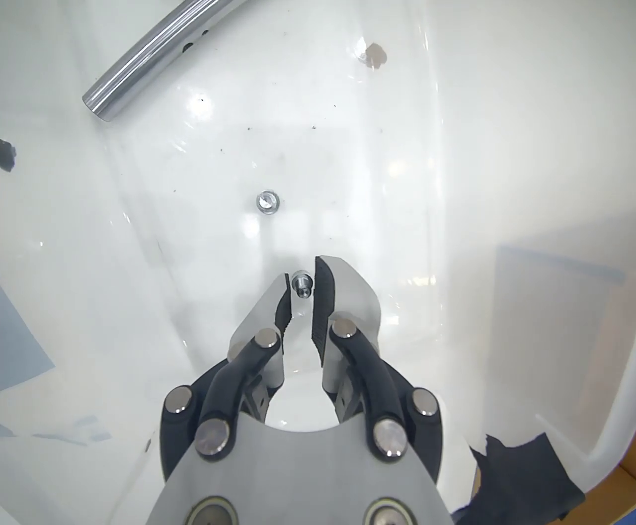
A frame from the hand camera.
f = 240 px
Measured from the camera, point x=476, y=232 is 157 mm away.
The depth at point x=155, y=112 is 116 mm.
Seen from the camera, point x=178, y=108 lies at a depth of 117 mm.
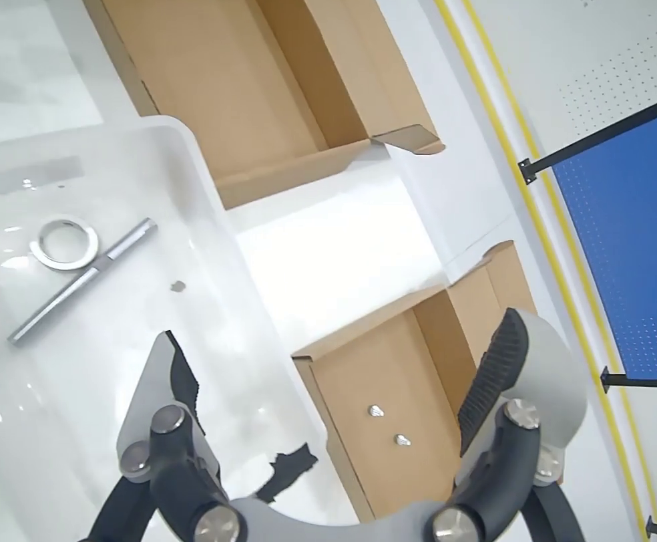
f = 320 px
Measured from the camera, the rod near x=84, y=279 is 288 mm away.
The depth at the small black scrap near x=284, y=468 is 330 mm.
Seen from the camera, point x=44, y=492 lies at a depth of 245 mm.
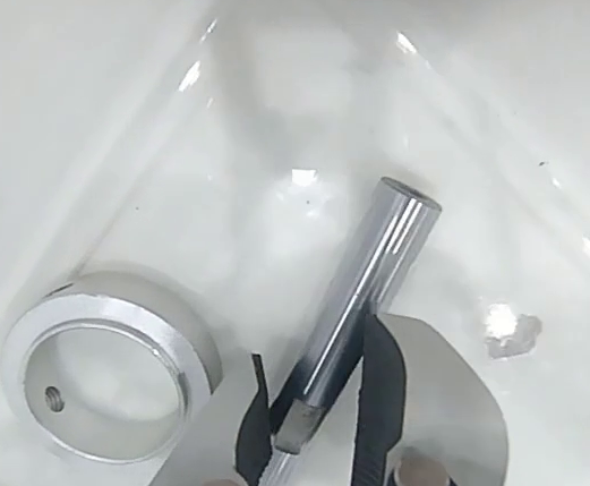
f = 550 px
Measured from the camera, the shiny metal rod near x=369, y=269 is 129 mm away.
The depth at point x=104, y=316 is 138 mm.
Seen from the camera, point x=316, y=344 lies at a depth of 134 mm.
